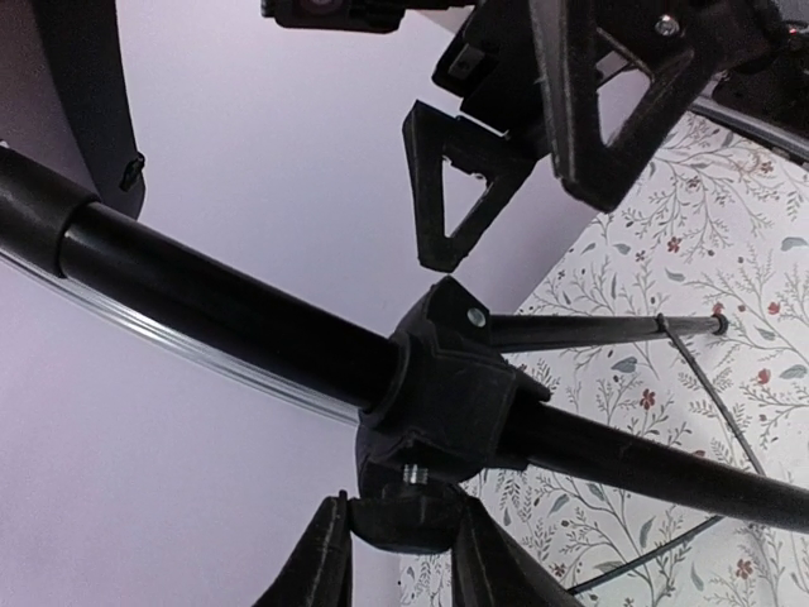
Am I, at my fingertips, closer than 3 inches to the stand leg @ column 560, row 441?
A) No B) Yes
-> B
